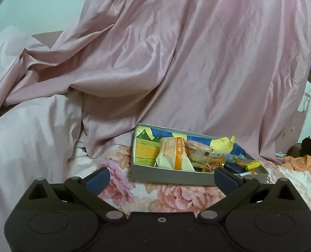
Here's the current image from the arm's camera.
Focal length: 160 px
Behind the surface at (x=44, y=139), at a greater camera distance, sits the surface at (x=80, y=96), by 0.13 m.
Seen from the camera, of the pale duvet near (x=26, y=136) and the shallow grey box near (x=173, y=177) the further one is the shallow grey box.
Looking through the camera, the surface at (x=48, y=168) is about 0.21 m away.
The surface at (x=29, y=181) has a depth from the camera of 0.16 m.
